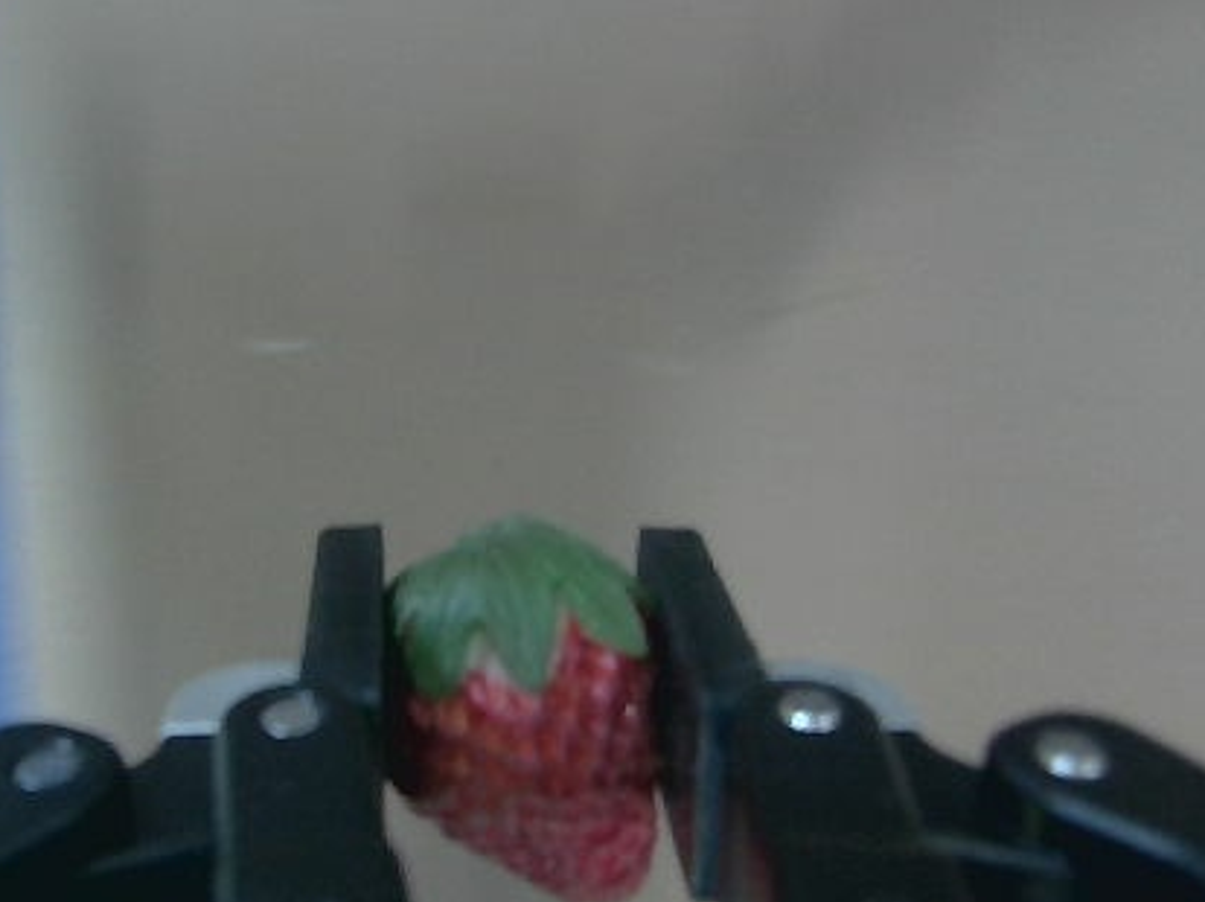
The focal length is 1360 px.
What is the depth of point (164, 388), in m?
0.220
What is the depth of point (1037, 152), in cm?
20.2
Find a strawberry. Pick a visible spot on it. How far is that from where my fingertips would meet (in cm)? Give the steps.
Where the fingertips would meet: at (514, 621), depth ≈ 15.9 cm
Strawberry: at (525, 691), depth ≈ 12.1 cm
Forward = object depth - fingertip depth = 12.1 - 15.9 = -3.8 cm
Right of the fingertips ≈ -0.2 cm
Down from the fingertips ≈ -0.3 cm
Total distance = sqrt(forward^2 + right^2 + down^2) = sqrt((-3.8)^2 + (-0.2)^2 + (-0.3)^2) = 3.8 cm
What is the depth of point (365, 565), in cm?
14.1
